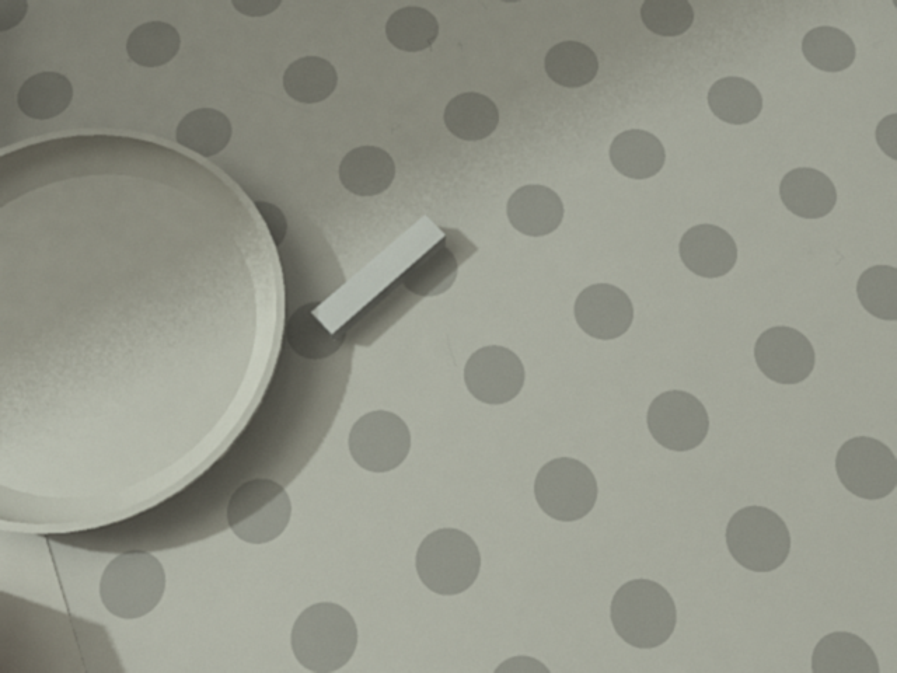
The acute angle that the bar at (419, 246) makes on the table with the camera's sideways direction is 43 deg.
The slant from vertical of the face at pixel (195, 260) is 90 deg.
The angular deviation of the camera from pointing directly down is 17 deg.
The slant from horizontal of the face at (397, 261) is 0 deg.
